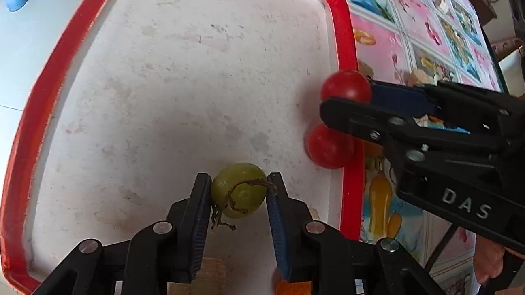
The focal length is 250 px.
hey, in this photo is the tomato at 330,149 on the left or right side of the green fruit at 249,198? right
Considering only width, is the green fruit at 249,198 too wide to pass between fingers opened to 50 millimetres? Write 1 for yes and 0 for no. 0
If someone slid the green fruit at 249,198 over to the tomato at 330,149, would it travel up or down in the frame? up
